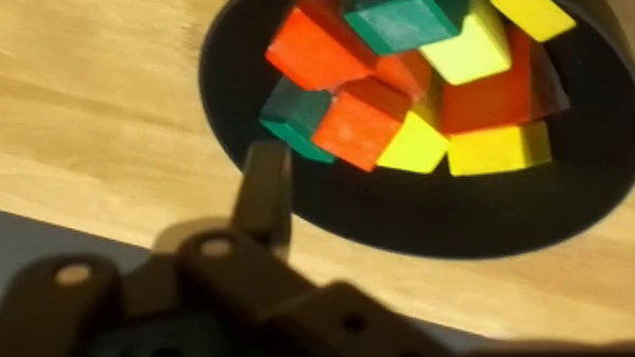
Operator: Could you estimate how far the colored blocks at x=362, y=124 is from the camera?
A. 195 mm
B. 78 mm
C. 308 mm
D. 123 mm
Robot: C
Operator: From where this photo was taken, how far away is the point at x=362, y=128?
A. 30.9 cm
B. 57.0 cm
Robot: A
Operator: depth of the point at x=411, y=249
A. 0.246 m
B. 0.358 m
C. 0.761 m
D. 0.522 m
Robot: B
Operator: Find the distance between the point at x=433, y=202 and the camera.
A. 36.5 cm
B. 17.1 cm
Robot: A
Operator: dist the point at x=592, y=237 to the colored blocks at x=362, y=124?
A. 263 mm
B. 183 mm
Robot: B
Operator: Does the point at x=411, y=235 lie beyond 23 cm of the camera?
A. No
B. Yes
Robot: B
